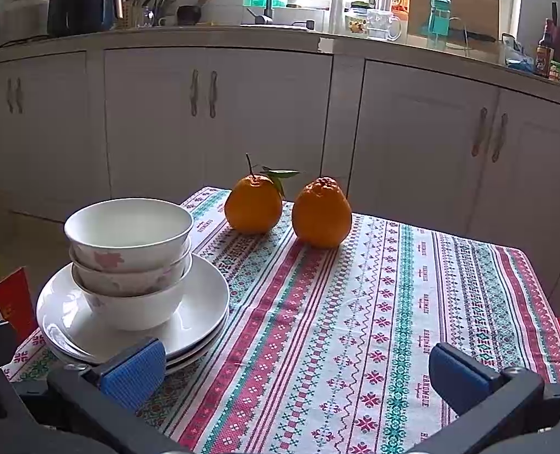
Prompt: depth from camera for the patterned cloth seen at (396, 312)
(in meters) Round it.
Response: 0.44 meters

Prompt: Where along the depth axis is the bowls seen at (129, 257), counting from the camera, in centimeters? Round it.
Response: 29 centimeters

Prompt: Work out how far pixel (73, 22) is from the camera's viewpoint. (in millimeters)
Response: 1166 millimeters

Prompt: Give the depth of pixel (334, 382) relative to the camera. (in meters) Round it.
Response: 0.34 meters

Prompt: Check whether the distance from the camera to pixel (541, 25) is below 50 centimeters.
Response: no

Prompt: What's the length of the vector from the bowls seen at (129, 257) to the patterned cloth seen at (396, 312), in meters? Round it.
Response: 0.29 meters

